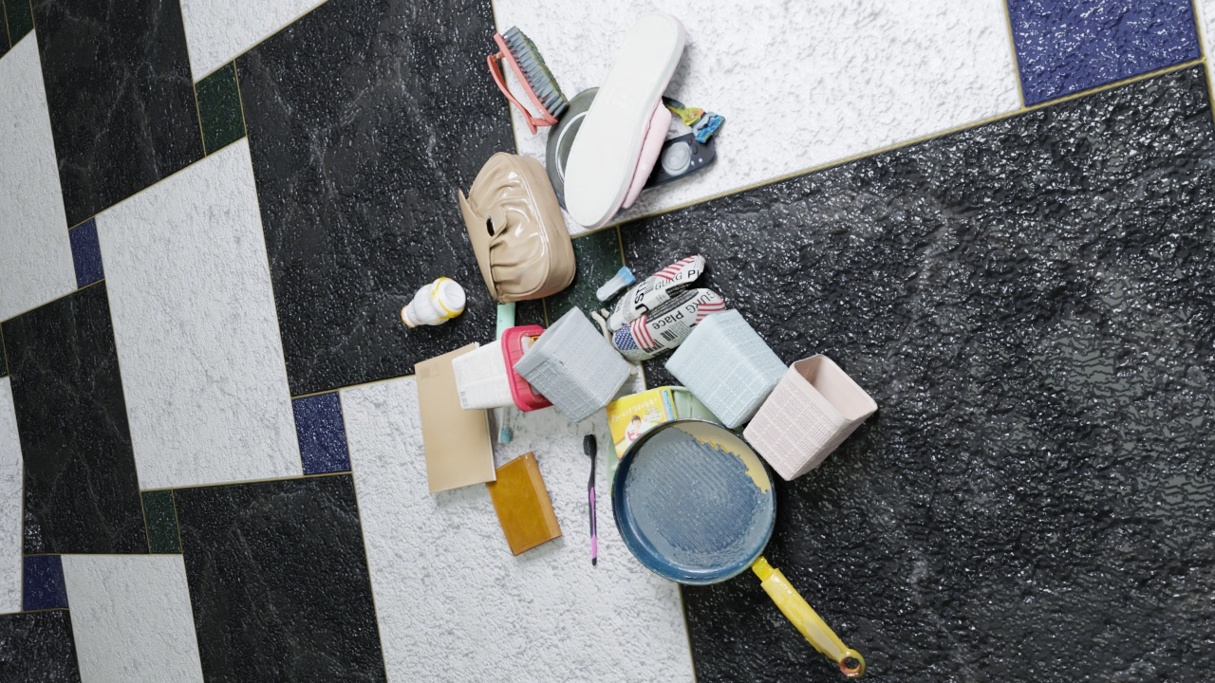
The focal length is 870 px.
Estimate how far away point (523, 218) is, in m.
1.153
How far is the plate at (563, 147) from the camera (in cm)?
115.7
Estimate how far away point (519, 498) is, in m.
1.270
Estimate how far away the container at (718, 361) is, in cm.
102.8
